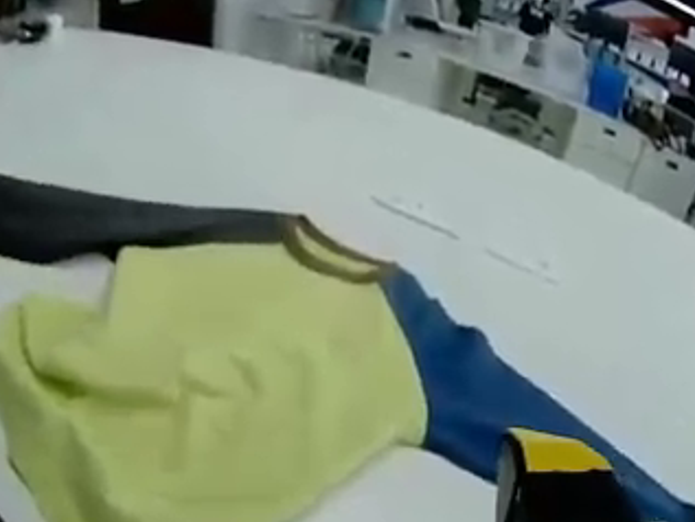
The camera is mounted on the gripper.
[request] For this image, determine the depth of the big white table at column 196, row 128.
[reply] About 29.6 inches.
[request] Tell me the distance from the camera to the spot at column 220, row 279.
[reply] About 17.3 inches.
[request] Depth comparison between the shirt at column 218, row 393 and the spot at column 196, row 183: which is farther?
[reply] The spot at column 196, row 183.
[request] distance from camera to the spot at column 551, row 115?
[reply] About 166.5 inches.
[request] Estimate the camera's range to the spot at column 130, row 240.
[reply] About 17.6 inches.
